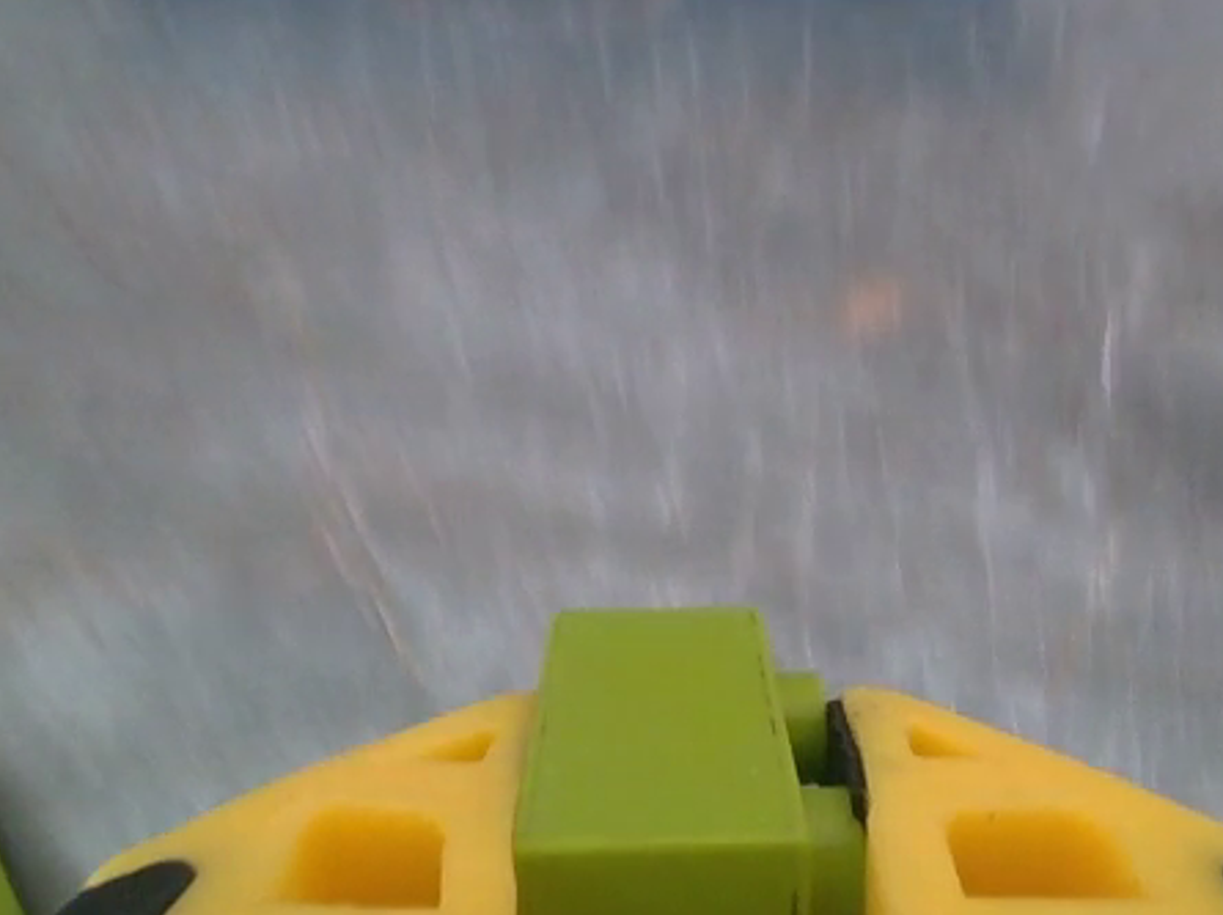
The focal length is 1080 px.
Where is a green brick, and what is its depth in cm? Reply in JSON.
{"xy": [660, 792], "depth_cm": 6.9}
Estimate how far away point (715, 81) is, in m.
0.299
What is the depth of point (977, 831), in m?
0.070
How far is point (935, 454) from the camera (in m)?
0.269
